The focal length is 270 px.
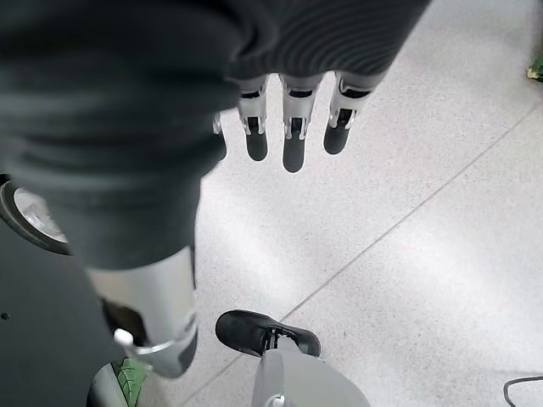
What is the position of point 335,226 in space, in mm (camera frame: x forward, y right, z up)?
(566, 162, -22)

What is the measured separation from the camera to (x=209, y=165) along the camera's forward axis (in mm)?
66

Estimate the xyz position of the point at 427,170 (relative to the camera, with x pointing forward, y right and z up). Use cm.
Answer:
(56.5, 35.3, 9.8)

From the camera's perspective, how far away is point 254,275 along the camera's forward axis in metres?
0.567

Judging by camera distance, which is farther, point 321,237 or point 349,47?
point 321,237

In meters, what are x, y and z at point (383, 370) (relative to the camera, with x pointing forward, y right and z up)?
(0.471, 0.217, -0.271)

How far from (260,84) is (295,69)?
52 mm

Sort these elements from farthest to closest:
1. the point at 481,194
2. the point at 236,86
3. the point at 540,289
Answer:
the point at 481,194
the point at 540,289
the point at 236,86

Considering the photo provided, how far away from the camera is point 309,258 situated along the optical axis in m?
0.557

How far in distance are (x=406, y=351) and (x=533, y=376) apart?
7.67 inches

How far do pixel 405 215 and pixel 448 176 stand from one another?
122mm

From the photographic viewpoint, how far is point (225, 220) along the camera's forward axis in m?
0.620

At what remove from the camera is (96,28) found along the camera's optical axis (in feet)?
0.135

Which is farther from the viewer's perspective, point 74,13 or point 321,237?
point 321,237

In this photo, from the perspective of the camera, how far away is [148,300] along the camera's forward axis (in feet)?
0.246

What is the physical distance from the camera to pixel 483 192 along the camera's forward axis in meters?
0.529

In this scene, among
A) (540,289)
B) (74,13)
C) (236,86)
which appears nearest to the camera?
(74,13)

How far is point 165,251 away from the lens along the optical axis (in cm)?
7.0

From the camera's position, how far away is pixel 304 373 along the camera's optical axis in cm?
23.1

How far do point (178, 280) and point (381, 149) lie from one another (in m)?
0.622

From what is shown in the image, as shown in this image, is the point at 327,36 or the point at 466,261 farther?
the point at 466,261

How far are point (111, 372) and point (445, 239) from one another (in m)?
0.703

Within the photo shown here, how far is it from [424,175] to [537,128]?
0.811ft
